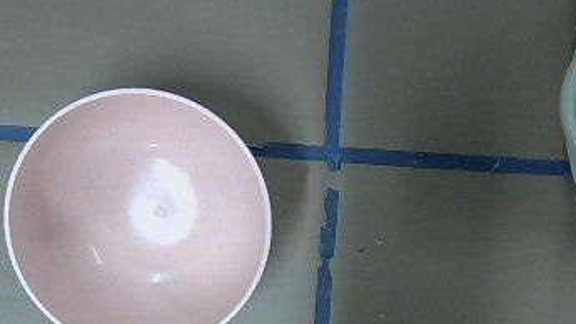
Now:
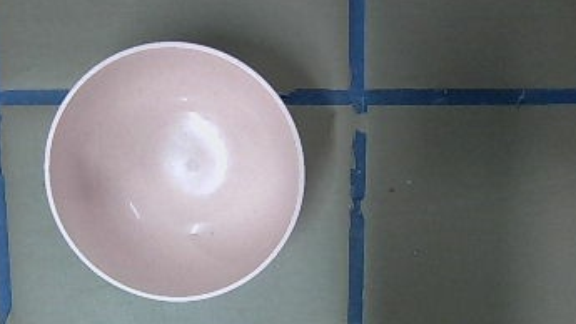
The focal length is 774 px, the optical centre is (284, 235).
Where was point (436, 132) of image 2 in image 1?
[409, 195]
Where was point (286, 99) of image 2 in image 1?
[258, 152]
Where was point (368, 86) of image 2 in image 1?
[342, 143]
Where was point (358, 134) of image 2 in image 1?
[330, 191]
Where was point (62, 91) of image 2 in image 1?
[31, 129]
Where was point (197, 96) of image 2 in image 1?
[169, 143]
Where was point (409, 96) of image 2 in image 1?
[384, 156]
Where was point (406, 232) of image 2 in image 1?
[374, 294]
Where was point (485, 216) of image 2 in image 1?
[454, 282]
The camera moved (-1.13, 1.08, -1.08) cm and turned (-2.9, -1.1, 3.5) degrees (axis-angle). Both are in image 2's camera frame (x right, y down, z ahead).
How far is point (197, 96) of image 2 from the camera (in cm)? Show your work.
Same point in image 1: (169, 143)
Lens distortion: small
With the camera's turn undone = (169, 143) rotated by (2.9, 1.1, -3.5) degrees = (177, 110)
Parallax in x = 177 - 197 = -20 px
Pixels from centre = 177 - 284 = -107 px
Depth = (focal length * move right - pixels from centre * move ahead) / parallax = (774 * (-1.13) - (-107) * (-1.08)) / (-20) = (-874.62 - 115.56) / (-20) = -990.18 / (-20) = 49.5 cm
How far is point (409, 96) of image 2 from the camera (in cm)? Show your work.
Same point in image 1: (384, 156)
Lens distortion: small
With the camera's turn undone = (384, 156) rotated by (2.9, 1.1, -3.5) degrees = (394, 109)
Parallax in x = 394 - 409 = -15 px
Pixels from centre = 394 - 284 = 110 px
Depth = (focal length * move right - pixels from centre * move ahead) / parallax = (774 * (-1.13) - 110 * (-1.08)) / (-15) = (-874.62 - (-118.8)) / (-15) = -755.82 / (-15) = 50.4 cm
